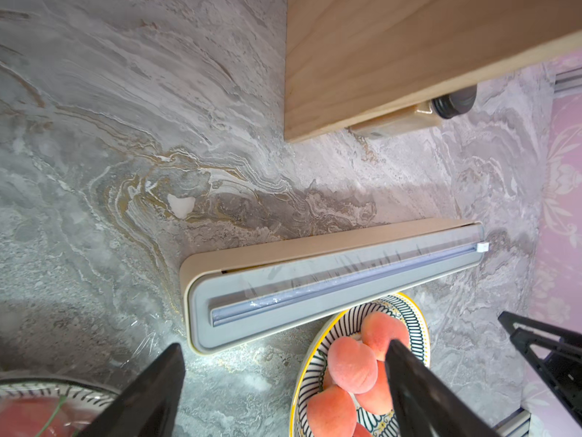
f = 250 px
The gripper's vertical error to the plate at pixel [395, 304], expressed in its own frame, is 141 mm down.
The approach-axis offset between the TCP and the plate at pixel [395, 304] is 159 mm.
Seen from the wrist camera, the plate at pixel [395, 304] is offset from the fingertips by 133 mm right.
